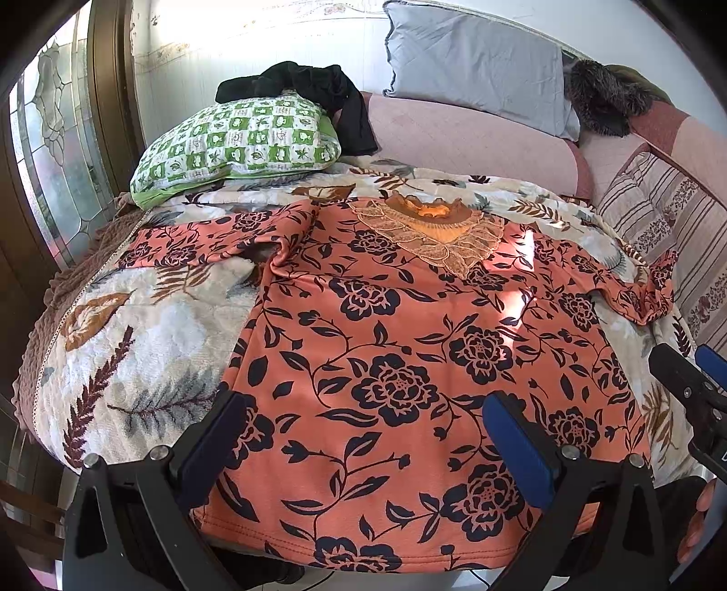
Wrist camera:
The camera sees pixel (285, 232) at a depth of 33.2 centimeters.
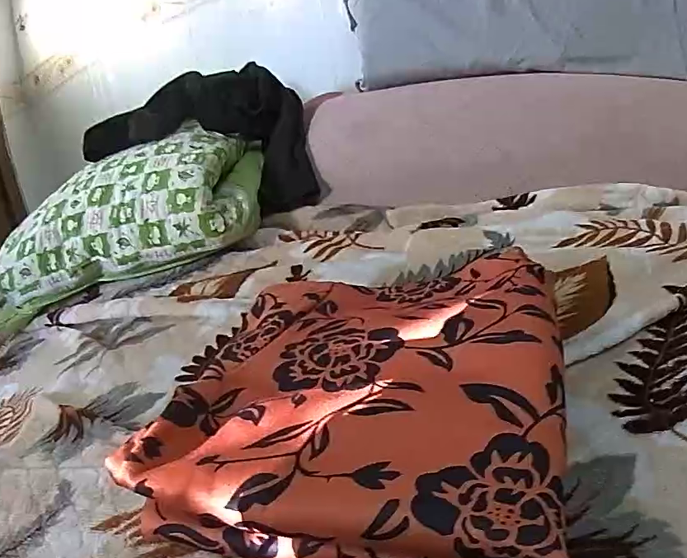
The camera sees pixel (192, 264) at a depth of 74.0 centimeters.
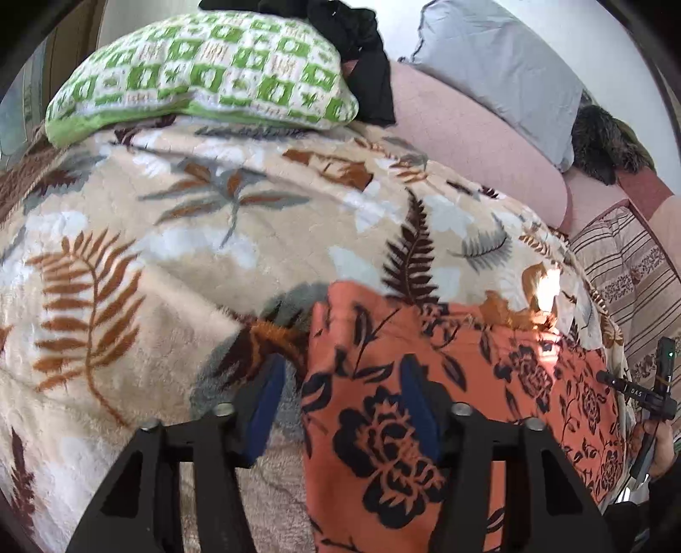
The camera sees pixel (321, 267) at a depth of 21.4 centimeters.
